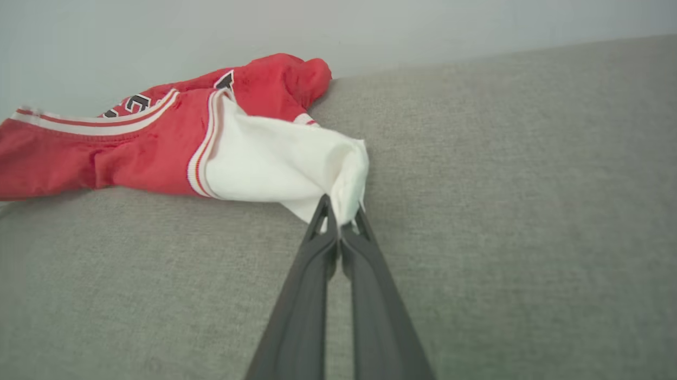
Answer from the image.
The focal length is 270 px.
Operator: What is the distance between the camera and the surface at (169, 202) in cm? Round it. Write numbers in words.
Robot: Nineteen centimetres.
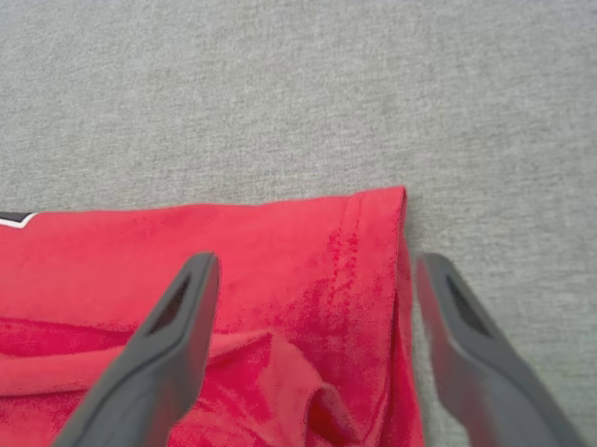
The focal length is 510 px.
Operator: What is the distance between the camera and the surface at (162, 155) in cm? Round it. Write numbers in words.
Robot: Twenty centimetres.
